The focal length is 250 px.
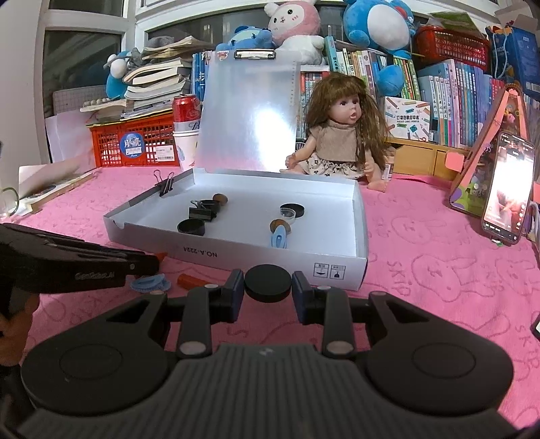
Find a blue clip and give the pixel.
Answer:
(150, 284)

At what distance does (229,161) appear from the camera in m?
0.548

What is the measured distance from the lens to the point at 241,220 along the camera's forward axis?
0.332 meters

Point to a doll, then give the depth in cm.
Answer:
[341, 135], 47.5 cm

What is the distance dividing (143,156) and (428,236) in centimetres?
71.6

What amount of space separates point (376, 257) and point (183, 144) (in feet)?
1.583

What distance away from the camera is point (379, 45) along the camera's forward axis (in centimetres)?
49.1

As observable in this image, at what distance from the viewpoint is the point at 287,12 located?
0.527 metres

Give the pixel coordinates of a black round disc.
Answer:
(267, 283)

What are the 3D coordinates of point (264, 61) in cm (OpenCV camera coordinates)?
(-0.6, -36.7, 52.3)

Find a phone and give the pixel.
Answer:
(508, 189)

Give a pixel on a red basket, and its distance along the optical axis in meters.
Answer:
[135, 144], 0.653 meters

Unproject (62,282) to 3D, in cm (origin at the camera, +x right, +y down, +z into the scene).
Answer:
(-10.8, 3.6, 9.7)

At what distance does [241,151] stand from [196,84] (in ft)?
0.754

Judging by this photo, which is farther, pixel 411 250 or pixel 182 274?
pixel 411 250

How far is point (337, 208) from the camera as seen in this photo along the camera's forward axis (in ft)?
1.178

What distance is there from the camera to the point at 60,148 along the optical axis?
559mm

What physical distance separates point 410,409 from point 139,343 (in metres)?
0.065

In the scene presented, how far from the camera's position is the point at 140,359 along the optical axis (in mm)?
47

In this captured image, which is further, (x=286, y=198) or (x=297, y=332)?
(x=286, y=198)

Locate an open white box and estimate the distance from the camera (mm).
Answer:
[236,257], 224 mm

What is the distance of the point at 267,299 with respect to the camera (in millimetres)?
117

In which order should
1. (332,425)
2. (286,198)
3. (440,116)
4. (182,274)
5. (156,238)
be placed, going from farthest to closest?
(440,116) → (286,198) → (156,238) → (182,274) → (332,425)
